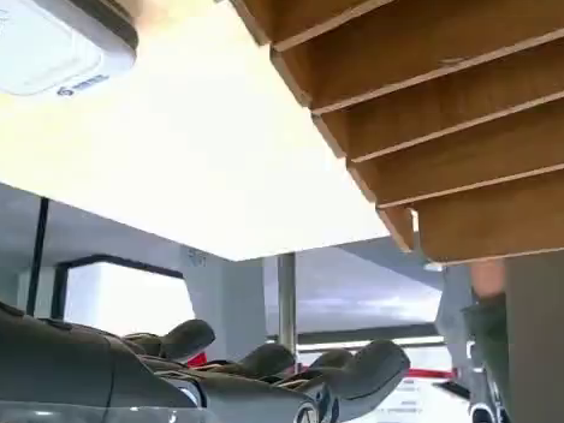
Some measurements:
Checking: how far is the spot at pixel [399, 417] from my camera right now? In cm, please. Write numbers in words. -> six hundred five centimetres
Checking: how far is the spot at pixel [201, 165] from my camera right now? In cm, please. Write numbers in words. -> forty-seven centimetres
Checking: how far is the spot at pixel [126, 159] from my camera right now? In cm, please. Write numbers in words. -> forty-five centimetres
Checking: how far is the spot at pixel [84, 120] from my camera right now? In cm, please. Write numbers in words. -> thirty-nine centimetres
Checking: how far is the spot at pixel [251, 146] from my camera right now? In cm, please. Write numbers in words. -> forty-three centimetres
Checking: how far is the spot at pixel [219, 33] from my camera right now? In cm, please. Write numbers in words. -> thirty centimetres
